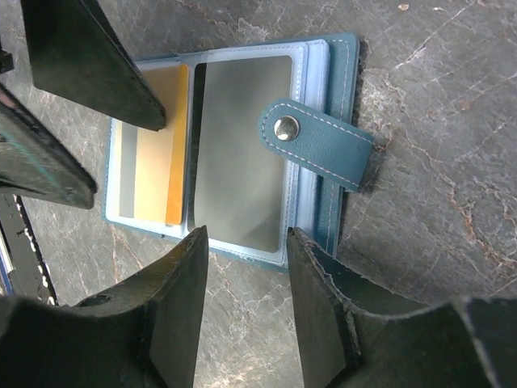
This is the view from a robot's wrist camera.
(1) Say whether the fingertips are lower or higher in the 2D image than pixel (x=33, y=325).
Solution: Higher.
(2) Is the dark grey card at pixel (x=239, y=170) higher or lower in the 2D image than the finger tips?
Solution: Higher.
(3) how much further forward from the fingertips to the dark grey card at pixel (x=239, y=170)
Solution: Around 1.1 in.
